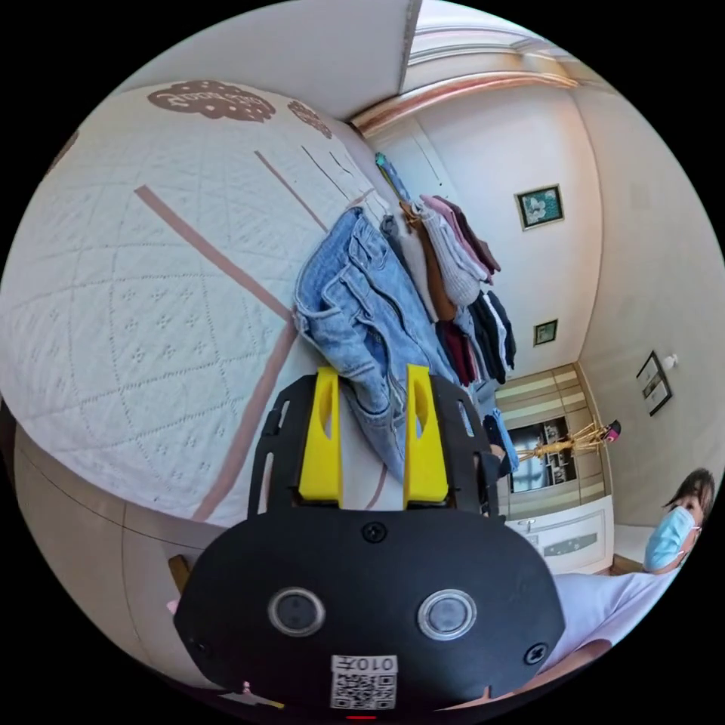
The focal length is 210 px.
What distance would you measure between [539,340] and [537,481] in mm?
3253

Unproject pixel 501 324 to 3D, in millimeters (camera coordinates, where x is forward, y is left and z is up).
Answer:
(832, -626, 208)

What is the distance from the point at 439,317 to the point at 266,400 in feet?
2.76

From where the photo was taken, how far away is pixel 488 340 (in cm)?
89.3

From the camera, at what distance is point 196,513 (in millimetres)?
100

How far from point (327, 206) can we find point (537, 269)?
12.146 feet

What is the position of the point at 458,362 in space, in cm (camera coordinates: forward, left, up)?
(106.4, -50.9, 3.8)

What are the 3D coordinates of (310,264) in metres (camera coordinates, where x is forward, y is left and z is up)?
(0.257, 0.071, 0.140)

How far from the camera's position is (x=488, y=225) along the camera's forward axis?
2.14m

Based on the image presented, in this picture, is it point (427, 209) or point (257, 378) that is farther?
point (427, 209)

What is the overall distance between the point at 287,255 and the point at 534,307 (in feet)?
14.23

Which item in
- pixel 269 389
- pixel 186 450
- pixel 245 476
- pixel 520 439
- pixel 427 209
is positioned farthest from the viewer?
pixel 520 439

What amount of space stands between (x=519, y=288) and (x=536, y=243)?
836 mm

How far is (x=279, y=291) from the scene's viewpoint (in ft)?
0.71

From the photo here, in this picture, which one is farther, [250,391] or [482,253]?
[482,253]

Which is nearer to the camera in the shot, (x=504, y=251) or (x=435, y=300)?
(x=435, y=300)

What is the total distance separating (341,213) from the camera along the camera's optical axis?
41.9 cm

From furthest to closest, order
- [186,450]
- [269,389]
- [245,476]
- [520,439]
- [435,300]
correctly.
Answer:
[520,439] → [435,300] → [269,389] → [245,476] → [186,450]

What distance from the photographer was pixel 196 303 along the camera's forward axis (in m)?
0.14

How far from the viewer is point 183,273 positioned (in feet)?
0.41

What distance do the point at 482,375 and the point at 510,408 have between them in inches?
188.82

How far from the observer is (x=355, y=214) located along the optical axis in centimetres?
44.7

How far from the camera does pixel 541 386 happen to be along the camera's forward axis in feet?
13.98
